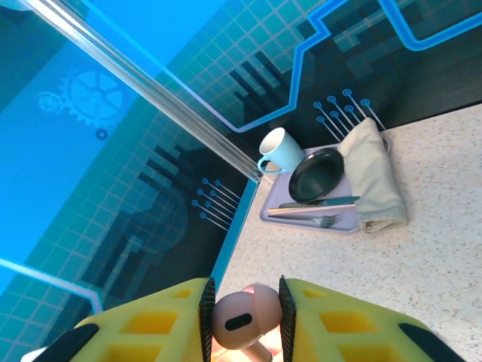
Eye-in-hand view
### Taking depth into account, what's the distance between the black round plate at pixel <318, 173> and the pale blue mug at pixel <279, 147>?
The black round plate at pixel <318, 173> and the pale blue mug at pixel <279, 147> sit about 114 millimetres from each other.

### Test: the black round plate width greater than 260 millimetres?
No.

### Give me the depth of the pale blue mug.
Relative to the camera, the pale blue mug sits at a depth of 717 millimetres.

